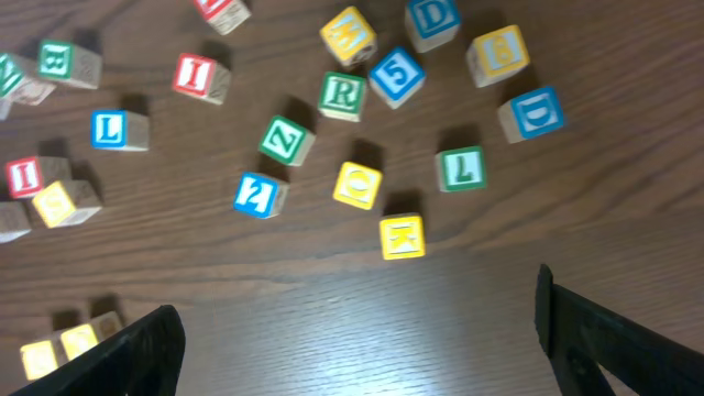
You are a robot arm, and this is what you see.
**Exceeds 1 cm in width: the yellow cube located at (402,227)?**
Yes

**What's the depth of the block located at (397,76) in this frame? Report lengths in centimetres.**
Roughly 26.3 cm

